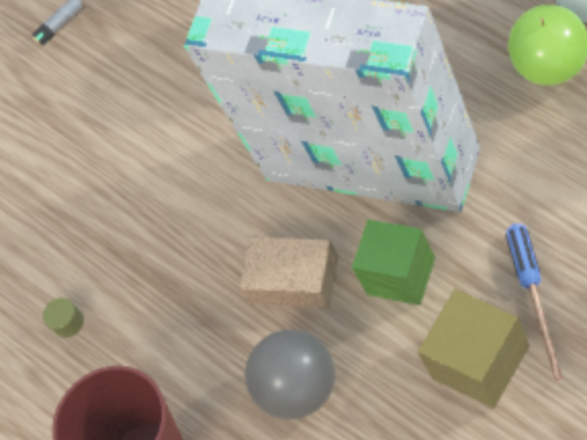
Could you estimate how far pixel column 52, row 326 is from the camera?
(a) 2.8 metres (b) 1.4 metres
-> b
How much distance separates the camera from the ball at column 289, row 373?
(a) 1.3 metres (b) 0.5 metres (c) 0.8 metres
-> a
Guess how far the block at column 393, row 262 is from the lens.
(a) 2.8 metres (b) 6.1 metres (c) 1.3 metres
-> c
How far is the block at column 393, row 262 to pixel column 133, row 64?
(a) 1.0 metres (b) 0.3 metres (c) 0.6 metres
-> b
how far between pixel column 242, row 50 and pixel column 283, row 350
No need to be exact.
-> 0.2 metres
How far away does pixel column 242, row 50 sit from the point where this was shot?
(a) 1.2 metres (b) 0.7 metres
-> a
